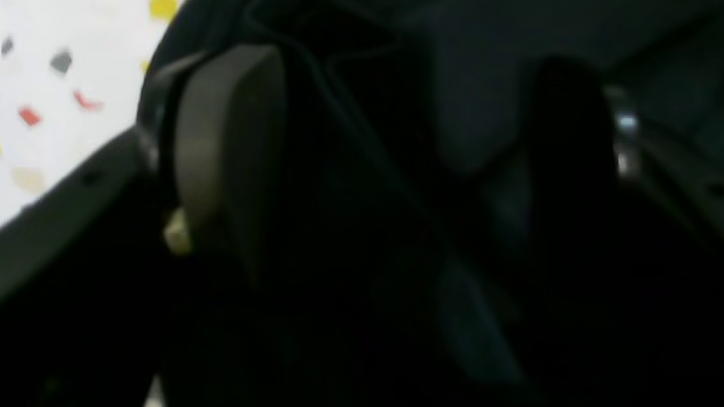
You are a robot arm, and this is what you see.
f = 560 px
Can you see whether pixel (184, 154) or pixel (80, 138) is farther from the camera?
pixel (80, 138)
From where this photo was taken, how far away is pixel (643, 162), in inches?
3.1 inches
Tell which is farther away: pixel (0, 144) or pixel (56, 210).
pixel (0, 144)
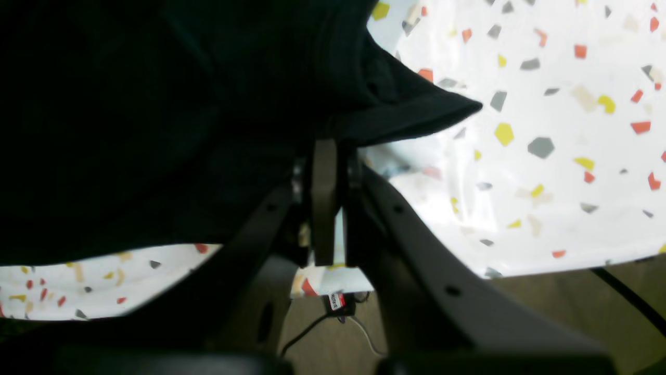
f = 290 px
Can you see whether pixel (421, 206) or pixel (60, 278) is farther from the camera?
pixel (60, 278)
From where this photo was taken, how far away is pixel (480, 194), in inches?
7.2 inches
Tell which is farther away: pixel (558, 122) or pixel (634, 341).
pixel (634, 341)
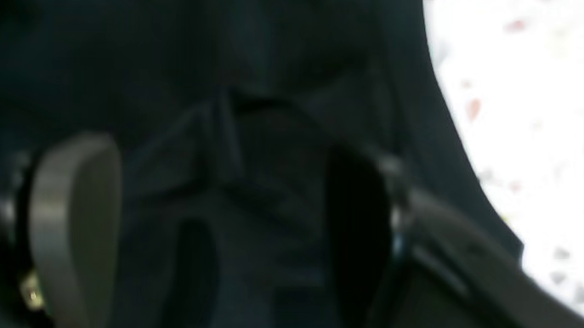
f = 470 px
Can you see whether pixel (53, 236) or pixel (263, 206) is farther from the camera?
pixel (263, 206)
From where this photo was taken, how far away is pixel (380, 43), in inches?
9.2 inches
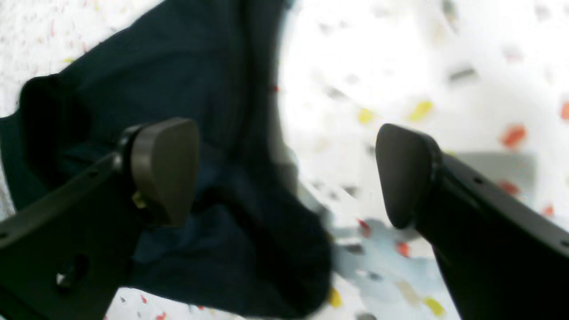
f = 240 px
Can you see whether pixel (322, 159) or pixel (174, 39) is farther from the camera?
pixel (174, 39)
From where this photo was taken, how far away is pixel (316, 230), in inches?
6.0 inches
